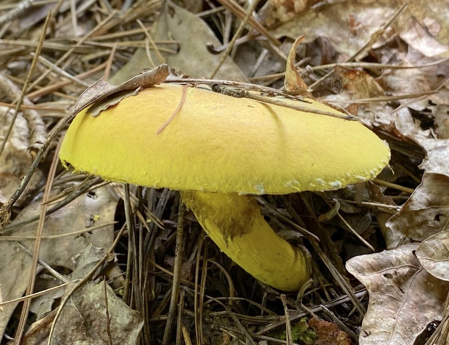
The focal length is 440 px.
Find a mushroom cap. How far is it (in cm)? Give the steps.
Location: (223, 144)
Edges: (66, 135), (389, 153)
Apparent span = sqrt((389 - 66)**2 + (153 - 135)**2) = 324 px
Real span ~ 8.9 cm
Distance = focal length * real span / apparent span = 440 * 8.9 / 324 = 12.1 cm
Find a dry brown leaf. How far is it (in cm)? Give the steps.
Location: (125, 87)
Edges: (75, 105), (168, 72)
Apparent span = sqrt((168 - 75)**2 + (105 - 72)**2) = 99 px
Real span ~ 3.2 cm
Distance = focal length * real span / apparent span = 440 * 3.2 / 99 = 14.2 cm
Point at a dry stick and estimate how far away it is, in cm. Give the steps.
Location: (276, 102)
Edges: (211, 87), (356, 119)
Apparent span = sqrt((356 - 211)**2 + (119 - 87)**2) = 148 px
Real span ~ 4.6 cm
Distance = focal length * real span / apparent span = 440 * 4.6 / 148 = 13.7 cm
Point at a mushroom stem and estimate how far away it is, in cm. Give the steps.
Location: (249, 238)
Edges: (182, 191), (303, 283)
Apparent span = sqrt((303 - 182)**2 + (283 - 191)**2) = 152 px
Real span ~ 5.5 cm
Distance = focal length * real span / apparent span = 440 * 5.5 / 152 = 15.9 cm
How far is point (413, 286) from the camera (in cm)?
15.0
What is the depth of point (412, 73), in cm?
21.3
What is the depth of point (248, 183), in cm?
11.5
